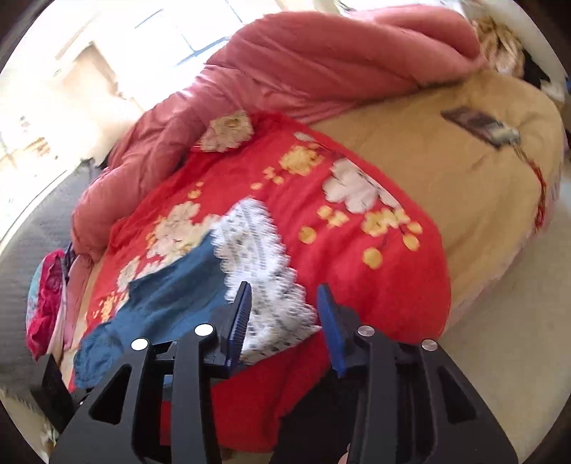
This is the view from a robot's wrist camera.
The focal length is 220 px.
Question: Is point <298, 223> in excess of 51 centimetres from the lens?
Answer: no

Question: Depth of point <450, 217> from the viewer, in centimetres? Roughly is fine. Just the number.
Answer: 16

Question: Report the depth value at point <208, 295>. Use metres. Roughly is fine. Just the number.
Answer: 0.23

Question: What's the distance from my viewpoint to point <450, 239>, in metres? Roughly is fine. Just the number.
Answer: 0.16

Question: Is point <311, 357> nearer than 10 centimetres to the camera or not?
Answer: no

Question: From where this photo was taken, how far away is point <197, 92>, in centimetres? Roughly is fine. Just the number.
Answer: 50

